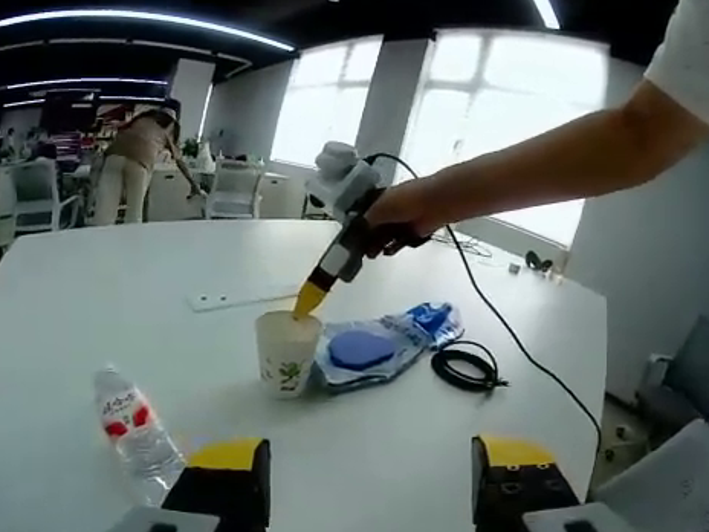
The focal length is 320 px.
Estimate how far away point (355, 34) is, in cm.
299.4
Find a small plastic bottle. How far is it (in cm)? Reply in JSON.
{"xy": [150, 456], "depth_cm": 16.8}
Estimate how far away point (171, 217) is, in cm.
266.3
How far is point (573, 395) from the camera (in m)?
0.47
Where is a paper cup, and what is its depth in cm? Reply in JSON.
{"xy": [286, 340], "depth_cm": 30.7}
